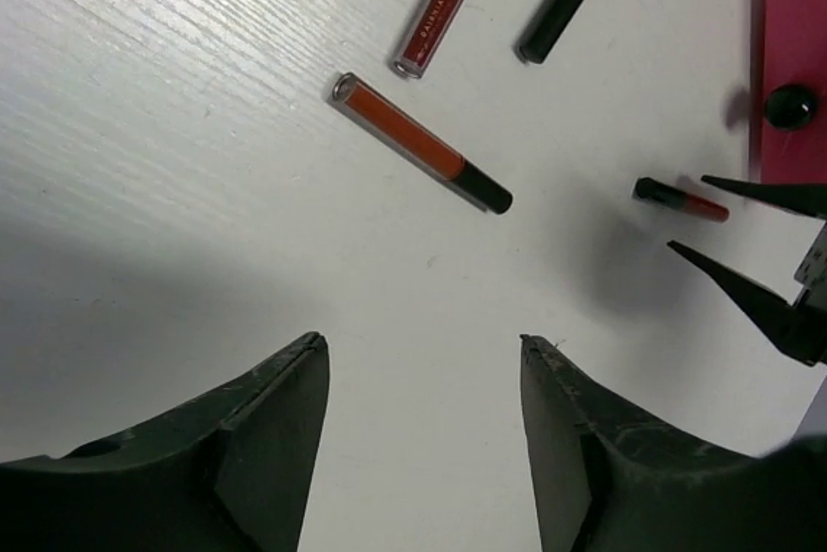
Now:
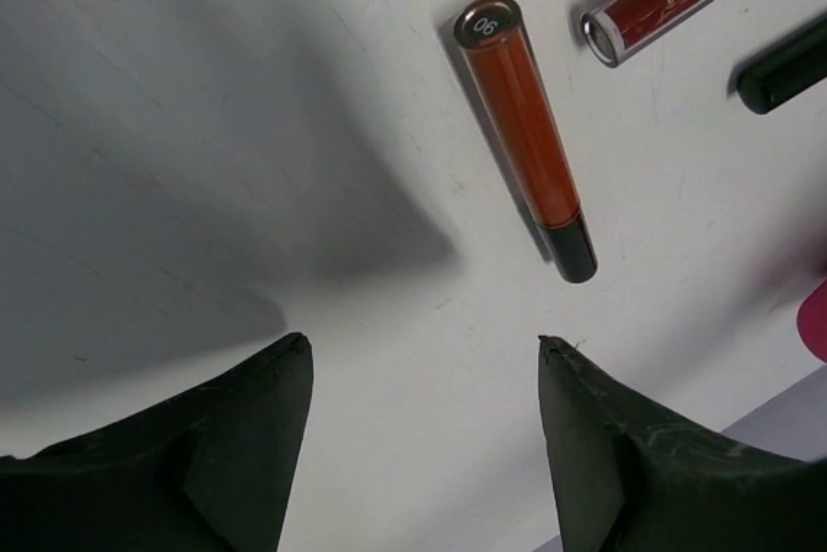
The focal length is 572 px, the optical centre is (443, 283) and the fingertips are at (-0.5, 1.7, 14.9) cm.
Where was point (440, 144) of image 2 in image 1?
[362, 157]
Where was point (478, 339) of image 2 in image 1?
[476, 285]
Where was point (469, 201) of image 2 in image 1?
[401, 186]
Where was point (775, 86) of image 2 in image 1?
[538, 45]
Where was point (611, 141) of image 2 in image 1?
[465, 118]
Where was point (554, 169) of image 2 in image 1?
[427, 141]
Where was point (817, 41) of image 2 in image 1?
[547, 12]
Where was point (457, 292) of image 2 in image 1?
[437, 250]
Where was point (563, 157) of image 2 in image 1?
[429, 134]
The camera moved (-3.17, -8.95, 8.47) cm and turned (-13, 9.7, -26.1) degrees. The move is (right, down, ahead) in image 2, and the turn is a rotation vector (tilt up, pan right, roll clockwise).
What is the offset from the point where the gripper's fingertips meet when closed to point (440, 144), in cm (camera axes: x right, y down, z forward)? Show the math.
In image 1: (362, 157)
Lens distortion: small
Corrected for the turn = (362, 157) rotated by (13, -9.7, 26.1) degrees = (355, -41)
Shift in y = -41 − 144 = -185 px
Pixels from centre = -41 − 283 = -324 px
Depth = (focal length × move down − pixels from centre × move ahead) / shift = (572 × (-8.95) − (-324) × 8.47) / (-185) = (-5119.4 − (-2744.28)) / (-185) = -2375.12 / (-185) = 12.8 cm
Right of the camera = (x − centre x) × depth / focal length = (440 − 443) × 12.8 / 572 = -0.1 cm
Down from the camera = (y − centre y) × depth / focal length = (144 − 283) × 12.8 / 572 = -3.1 cm
From the fingertips = (right, down, depth) − fingertips = (-0.1, -3.1, 12.8) − (-0.5, 1.7, 14.9) = (0.4, -4.8, -2.1) cm
Would closing now pinch that exact spot? no
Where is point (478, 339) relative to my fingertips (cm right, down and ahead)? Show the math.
In image 1: (476, 285)
Lens distortion: small
Corrected for the turn = (476, 285) rotated by (13, -9.7, 26.1) degrees = (407, 150)
Shift in y = 150 − 339 = -189 px
Pixels from centre = 150 − 283 = -133 px
Depth = (focal length × move down − pixels from centre × move ahead) / shift = (572 × (-8.95) − (-133) × 8.47) / (-189) = (-5119.4 − (-1126.51)) / (-189) = -3992.89 / (-189) = 21.1 cm
Right of the camera = (x − centre x) × depth / focal length = (478 − 443) × 21.1 / 572 = 1.3 cm
Down from the camera = (y − centre y) × depth / focal length = (339 − 283) × 21.1 / 572 = 2.1 cm
From the fingertips = (right, down, depth) − fingertips = (1.3, 2.1, 21.1) − (-0.5, 1.7, 14.9) = (1.8, 0.4, 6.2) cm
Would closing now pinch that exact spot? no
